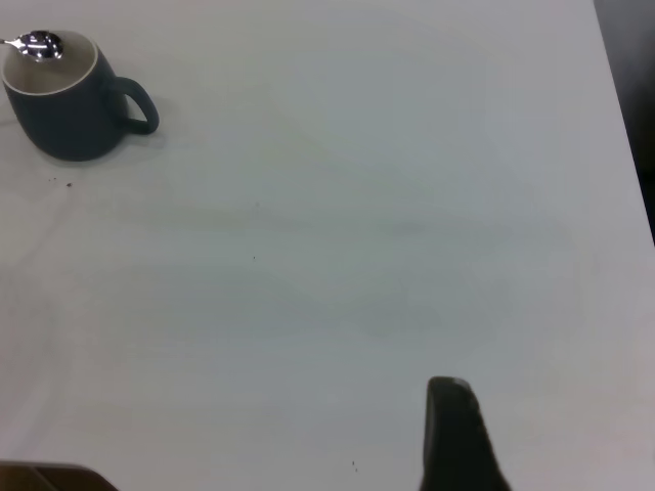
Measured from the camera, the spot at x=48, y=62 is 55 cm away.
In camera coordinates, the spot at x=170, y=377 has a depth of 48 cm.
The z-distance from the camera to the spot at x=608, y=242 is 54 cm.
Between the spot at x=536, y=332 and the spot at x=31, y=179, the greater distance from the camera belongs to the spot at x=31, y=179.
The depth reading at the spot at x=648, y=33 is 87 cm.
